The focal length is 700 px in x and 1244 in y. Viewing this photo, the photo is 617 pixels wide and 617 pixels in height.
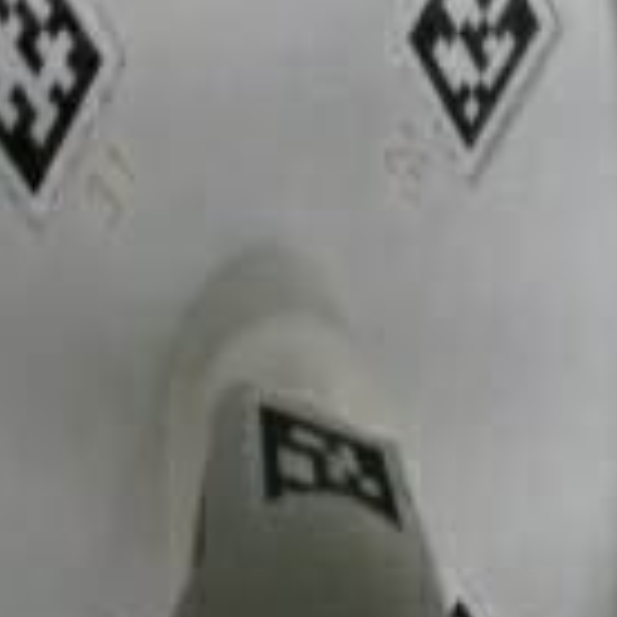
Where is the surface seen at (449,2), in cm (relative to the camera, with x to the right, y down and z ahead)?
(2.9, -3.5, 14.7)

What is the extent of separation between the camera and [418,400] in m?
0.162

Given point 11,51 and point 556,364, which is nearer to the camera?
point 11,51

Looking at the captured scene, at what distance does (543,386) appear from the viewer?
167 millimetres

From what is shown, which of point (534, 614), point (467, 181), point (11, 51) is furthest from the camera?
point (534, 614)

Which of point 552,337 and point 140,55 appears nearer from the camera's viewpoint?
point 140,55

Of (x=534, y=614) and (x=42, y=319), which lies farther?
(x=534, y=614)

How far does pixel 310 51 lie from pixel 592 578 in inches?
4.05

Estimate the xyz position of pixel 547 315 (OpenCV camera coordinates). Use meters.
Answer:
(0.055, 0.001, 0.164)

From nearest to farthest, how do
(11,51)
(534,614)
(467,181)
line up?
1. (11,51)
2. (467,181)
3. (534,614)

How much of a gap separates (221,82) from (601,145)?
0.084 meters

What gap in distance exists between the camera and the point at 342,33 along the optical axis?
14.4cm

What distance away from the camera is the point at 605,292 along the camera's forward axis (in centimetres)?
16.5

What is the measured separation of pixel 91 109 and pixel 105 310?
0.077ft

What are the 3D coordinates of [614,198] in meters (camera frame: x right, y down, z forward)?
(0.068, -0.014, 0.161)

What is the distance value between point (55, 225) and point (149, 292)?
0.065ft

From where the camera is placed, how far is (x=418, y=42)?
147 mm

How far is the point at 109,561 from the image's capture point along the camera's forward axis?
0.155 metres

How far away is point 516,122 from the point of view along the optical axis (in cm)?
15.4

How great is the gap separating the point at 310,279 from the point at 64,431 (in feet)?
0.181

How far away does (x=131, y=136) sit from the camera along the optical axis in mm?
140

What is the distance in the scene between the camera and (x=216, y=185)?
0.145m
